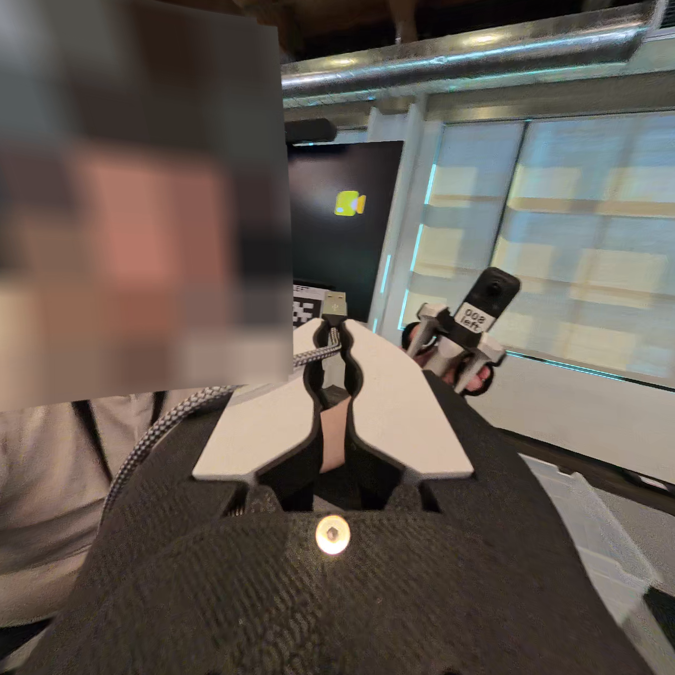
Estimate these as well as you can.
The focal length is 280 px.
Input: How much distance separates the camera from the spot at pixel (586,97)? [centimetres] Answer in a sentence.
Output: Seen from the camera, the spot at pixel (586,97) lies at a depth of 223.6 centimetres.
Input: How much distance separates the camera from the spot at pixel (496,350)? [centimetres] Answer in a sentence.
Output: Seen from the camera, the spot at pixel (496,350) lies at a depth of 23.1 centimetres.
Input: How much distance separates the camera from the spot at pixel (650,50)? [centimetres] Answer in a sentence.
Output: Seen from the camera, the spot at pixel (650,50) lies at a depth of 155.3 centimetres.
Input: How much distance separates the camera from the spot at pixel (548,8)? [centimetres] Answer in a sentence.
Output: Seen from the camera, the spot at pixel (548,8) lies at a depth of 206.4 centimetres.
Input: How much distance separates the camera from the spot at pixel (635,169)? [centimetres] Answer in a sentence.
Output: Seen from the camera, the spot at pixel (635,169) lies at a depth of 220.6 centimetres.
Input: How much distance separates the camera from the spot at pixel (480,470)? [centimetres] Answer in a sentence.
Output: Seen from the camera, the spot at pixel (480,470) lies at a depth of 6.5 centimetres.
